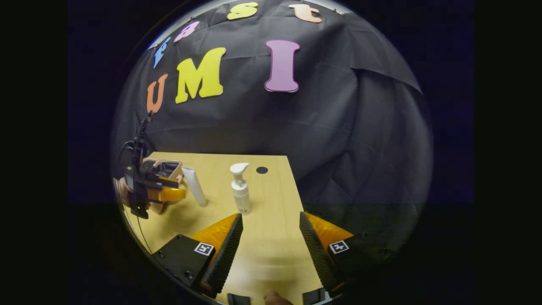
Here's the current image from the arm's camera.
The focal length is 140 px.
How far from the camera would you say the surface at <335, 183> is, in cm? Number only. 101
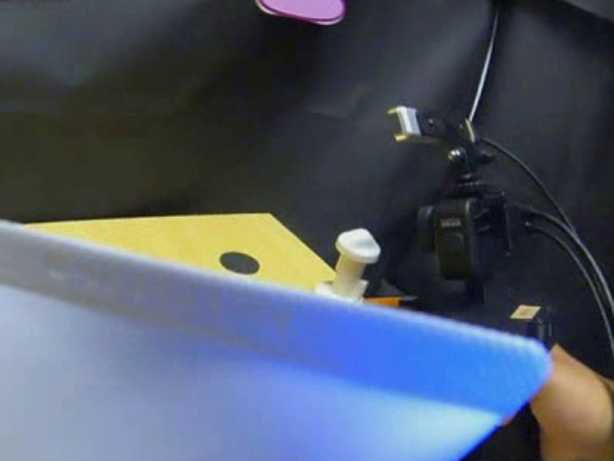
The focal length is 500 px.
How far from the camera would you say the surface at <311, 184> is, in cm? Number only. 80
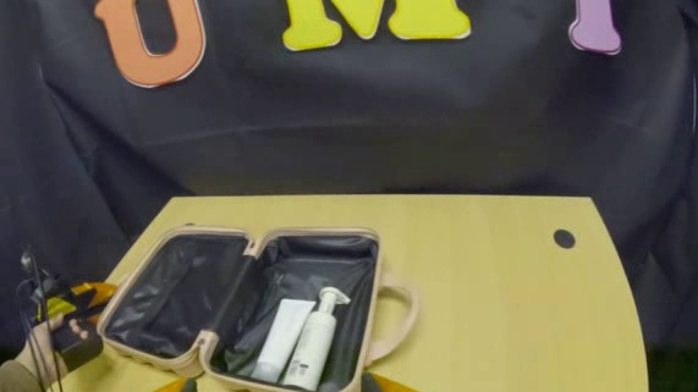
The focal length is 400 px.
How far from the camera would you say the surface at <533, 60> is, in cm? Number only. 68
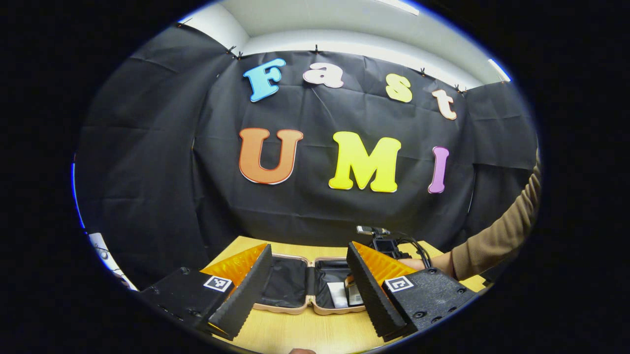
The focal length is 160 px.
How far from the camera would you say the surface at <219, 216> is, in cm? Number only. 69
